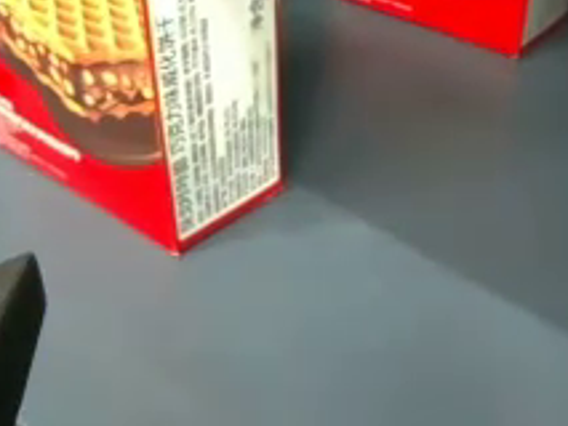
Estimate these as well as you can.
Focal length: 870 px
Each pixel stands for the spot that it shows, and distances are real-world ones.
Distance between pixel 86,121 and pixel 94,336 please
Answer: It's about 71 millimetres.
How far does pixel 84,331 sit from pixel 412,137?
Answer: approx 144 millimetres
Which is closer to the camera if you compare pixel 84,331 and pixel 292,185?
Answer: The nearer one is pixel 84,331.
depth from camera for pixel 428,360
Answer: About 251 millimetres.
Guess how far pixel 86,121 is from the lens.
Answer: About 288 millimetres from the camera.
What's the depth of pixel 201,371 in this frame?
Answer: About 251 millimetres.
